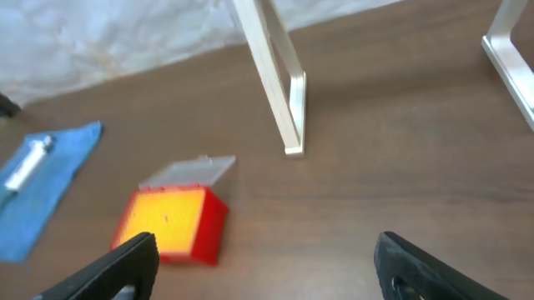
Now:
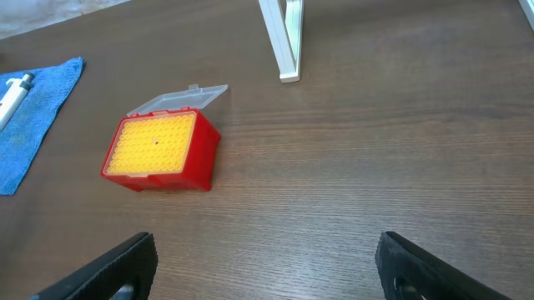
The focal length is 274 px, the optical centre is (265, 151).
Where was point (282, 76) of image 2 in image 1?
[287, 151]
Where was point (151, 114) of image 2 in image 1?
[162, 188]
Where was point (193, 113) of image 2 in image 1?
[202, 190]
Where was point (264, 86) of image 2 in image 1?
[270, 159]
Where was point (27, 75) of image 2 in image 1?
[48, 137]
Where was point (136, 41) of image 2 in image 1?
[152, 109]
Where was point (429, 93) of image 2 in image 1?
[428, 173]
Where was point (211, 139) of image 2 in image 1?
[219, 214]
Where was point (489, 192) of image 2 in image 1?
[498, 282]
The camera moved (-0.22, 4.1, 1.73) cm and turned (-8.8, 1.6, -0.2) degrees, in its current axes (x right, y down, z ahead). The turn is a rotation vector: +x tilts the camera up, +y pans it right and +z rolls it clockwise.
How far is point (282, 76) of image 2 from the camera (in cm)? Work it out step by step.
In image 1: (287, 151)
Lens distortion: small
With the camera's turn undone = (287, 151) rotated by (8.8, -1.6, 0.2) degrees = (280, 109)
Disparity in y = 109 - 76 = 33 px
Pixels from centre = 109 - 151 = -42 px
Depth = (focal length * move down - pixels from centre * move ahead) / disparity = (274 * 4.1 - (-42) * 1.73) / 33 = (1123.4 - (-72.66)) / 33 = 1196.06 / 33 = 36.2 cm
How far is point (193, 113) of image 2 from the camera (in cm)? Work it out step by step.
In image 1: (202, 190)
Lens distortion: small
With the camera's turn undone = (202, 190) rotated by (8.8, -1.6, 0.2) degrees = (194, 148)
Disparity in y = 148 - 113 = 35 px
Pixels from centre = 148 - 151 = -3 px
Depth = (focal length * move down - pixels from centre * move ahead) / disparity = (274 * 4.1 - (-3) * 1.73) / 35 = (1123.4 - (-5.19)) / 35 = 1128.59 / 35 = 32.2 cm
